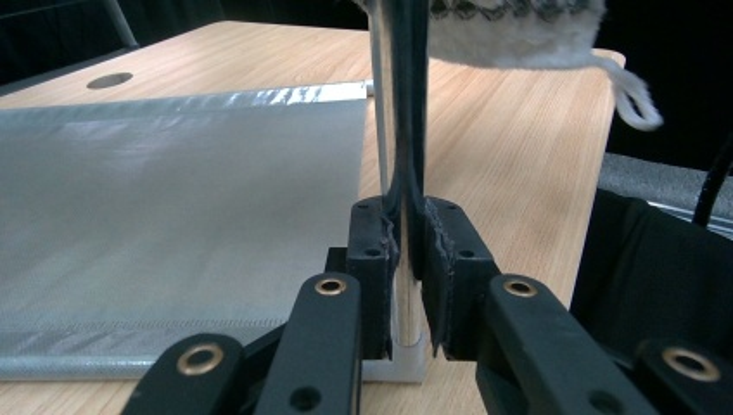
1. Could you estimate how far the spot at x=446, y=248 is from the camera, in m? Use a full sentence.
The spot at x=446, y=248 has a depth from the camera of 0.083 m.
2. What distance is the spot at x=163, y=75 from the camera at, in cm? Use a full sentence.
Relative to the camera, the spot at x=163, y=75 sits at a depth of 44.5 cm.
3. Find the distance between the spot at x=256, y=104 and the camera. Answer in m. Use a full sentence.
The range from the camera to the spot at x=256, y=104 is 0.350 m.
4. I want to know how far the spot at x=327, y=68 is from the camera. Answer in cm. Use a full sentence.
The camera is separated from the spot at x=327, y=68 by 40.9 cm.
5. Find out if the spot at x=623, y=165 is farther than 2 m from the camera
No.
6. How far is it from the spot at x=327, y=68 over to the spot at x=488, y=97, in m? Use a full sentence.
Going straight from the spot at x=327, y=68 to the spot at x=488, y=97 covers 0.181 m.
